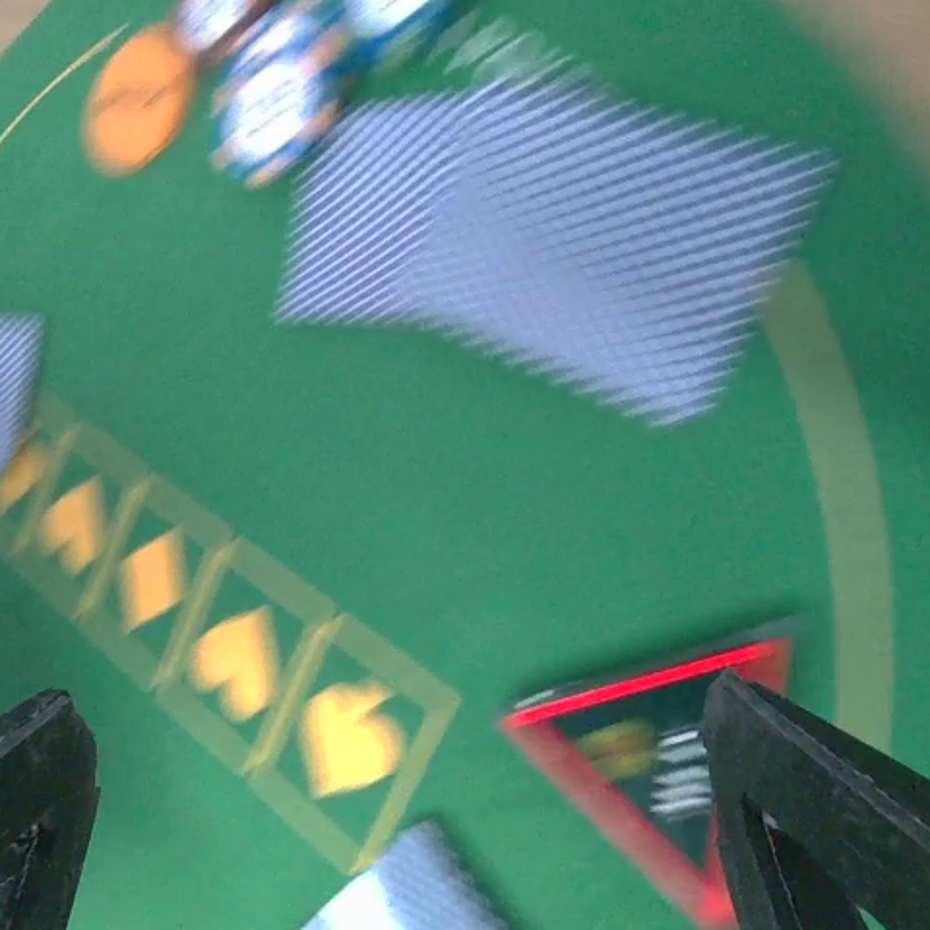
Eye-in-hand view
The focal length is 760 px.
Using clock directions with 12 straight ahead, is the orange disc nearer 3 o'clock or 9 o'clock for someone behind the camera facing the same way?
9 o'clock
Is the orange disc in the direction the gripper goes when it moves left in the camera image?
yes
